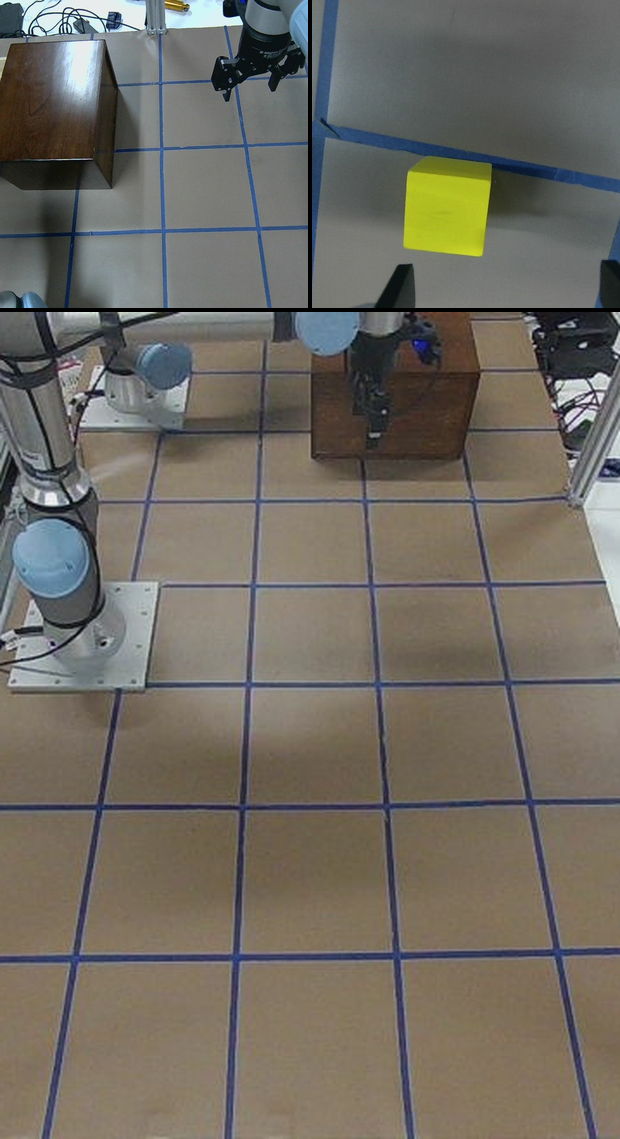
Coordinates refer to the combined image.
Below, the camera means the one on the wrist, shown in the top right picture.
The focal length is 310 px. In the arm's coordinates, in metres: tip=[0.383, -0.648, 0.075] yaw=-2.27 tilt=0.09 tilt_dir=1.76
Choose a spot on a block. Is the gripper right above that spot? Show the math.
Block: pixel (447, 214)
Spot straight below the gripper: (503, 217)
Offset right in the image ≈ -0.034 m
Offset up in the image ≈ 0.021 m
Image right, in the arm's axes = (cos(yaw), sin(yaw)) = (cos(-2.27), sin(-2.27)) = (-0.644, -0.765)
Image up, in the arm's axes = (-sin(yaw), cos(yaw)) = (0.765, -0.644)
Move = offset right × image right + offset up × image up = -0.034 × (-0.644, -0.765) + 0.021 × (0.765, -0.644) = (0.038, 0.012) m
Target = tip + move = (0.383, -0.648) + (0.038, 0.012) = (0.421, -0.636) m
Length of the move = √(0.038² + 0.012²) = 0.040 m
Lined up (within 0.02 m)? 0.040 ≥ 0.02, so no
